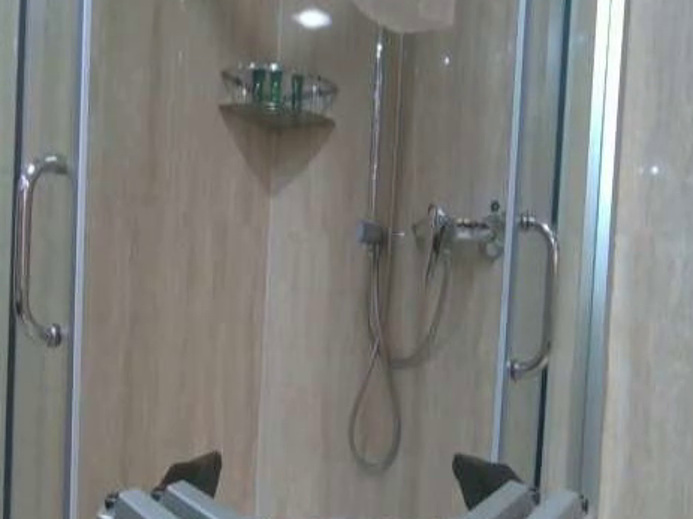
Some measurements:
Comparing how far the shower @ x=339, y=470 and the spot at pixel x=641, y=90 are from the camera, the nearer is the spot at pixel x=641, y=90.
Seen from the camera, of the spot at pixel x=114, y=266 and the spot at pixel x=400, y=263 the further one is the spot at pixel x=400, y=263.
The camera depth at the spot at pixel x=186, y=100 is 1209 mm.
Looking through the camera, the spot at pixel x=117, y=129 is about 1056 mm away.
